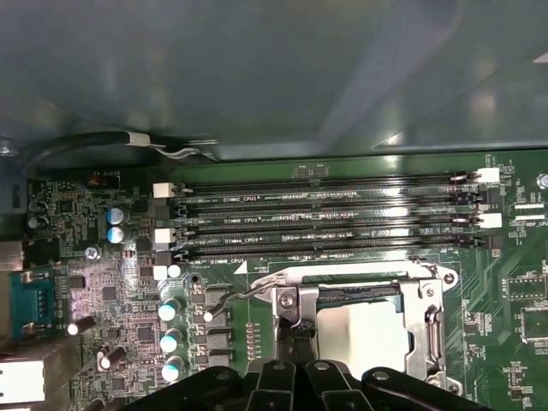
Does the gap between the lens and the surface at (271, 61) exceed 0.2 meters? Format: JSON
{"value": false}
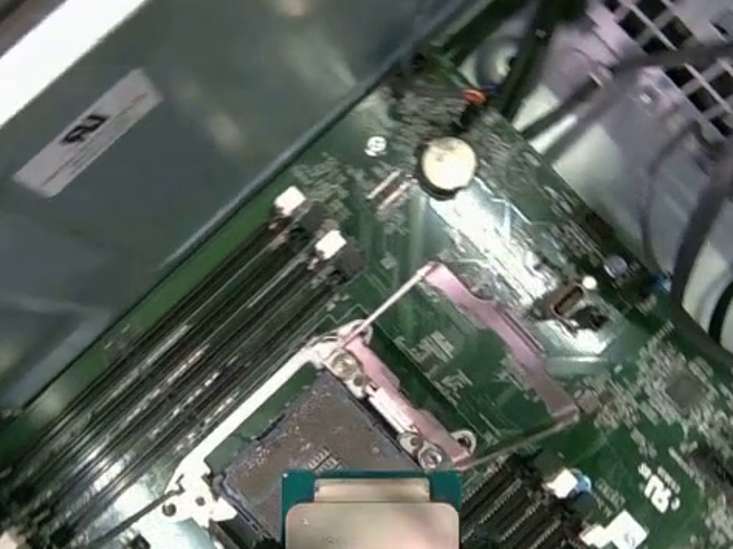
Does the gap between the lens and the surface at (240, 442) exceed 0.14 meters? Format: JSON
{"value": true}
